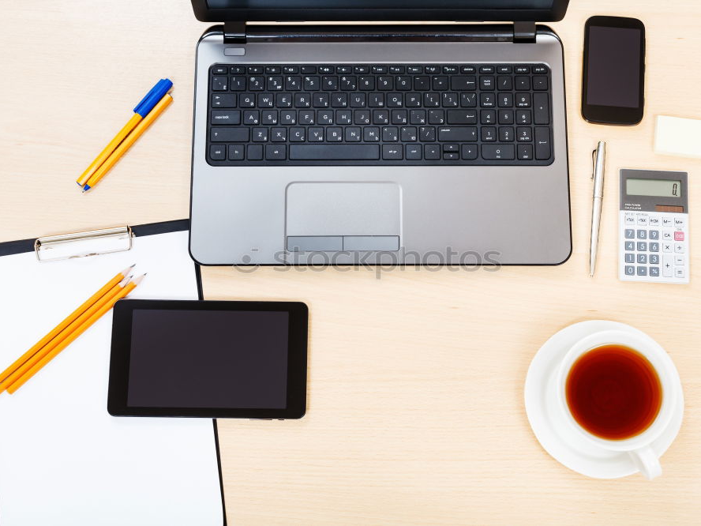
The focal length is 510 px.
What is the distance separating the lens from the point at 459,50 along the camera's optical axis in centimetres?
67

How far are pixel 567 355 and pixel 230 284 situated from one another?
407mm

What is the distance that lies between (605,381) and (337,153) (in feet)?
1.37

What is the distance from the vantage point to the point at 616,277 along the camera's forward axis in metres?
0.64

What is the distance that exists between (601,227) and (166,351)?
566mm

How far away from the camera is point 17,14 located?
72cm

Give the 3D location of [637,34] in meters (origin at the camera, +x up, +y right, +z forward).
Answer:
(0.31, 0.38, 0.67)

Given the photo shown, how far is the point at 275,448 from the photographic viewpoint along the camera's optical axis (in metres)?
0.62

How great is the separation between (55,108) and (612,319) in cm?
78

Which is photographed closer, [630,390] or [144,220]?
[630,390]

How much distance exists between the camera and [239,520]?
62cm

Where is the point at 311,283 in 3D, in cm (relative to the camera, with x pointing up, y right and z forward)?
(-3, -5, 65)

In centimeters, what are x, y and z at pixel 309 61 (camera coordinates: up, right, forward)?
(26, -5, 67)

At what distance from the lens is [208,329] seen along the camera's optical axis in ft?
2.07

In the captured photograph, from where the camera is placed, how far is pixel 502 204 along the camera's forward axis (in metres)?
0.63

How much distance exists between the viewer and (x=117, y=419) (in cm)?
63

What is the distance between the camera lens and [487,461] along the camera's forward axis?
24.0 inches

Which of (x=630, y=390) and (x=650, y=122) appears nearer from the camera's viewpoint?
(x=630, y=390)

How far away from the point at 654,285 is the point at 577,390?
187 millimetres

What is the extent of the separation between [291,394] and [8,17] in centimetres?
64
